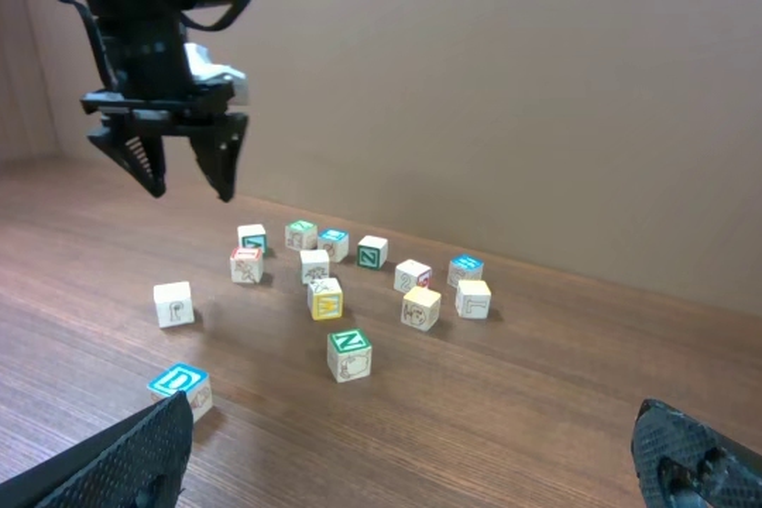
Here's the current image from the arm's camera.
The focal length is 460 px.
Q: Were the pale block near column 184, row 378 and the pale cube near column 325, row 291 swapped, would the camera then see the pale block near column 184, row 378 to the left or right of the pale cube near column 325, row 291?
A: Right
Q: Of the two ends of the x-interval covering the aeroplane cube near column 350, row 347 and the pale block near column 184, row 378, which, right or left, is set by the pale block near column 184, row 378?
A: Left
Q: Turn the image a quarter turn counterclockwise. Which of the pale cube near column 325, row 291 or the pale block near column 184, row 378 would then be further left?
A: The pale cube
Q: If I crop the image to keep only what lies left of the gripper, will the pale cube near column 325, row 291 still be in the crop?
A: Yes
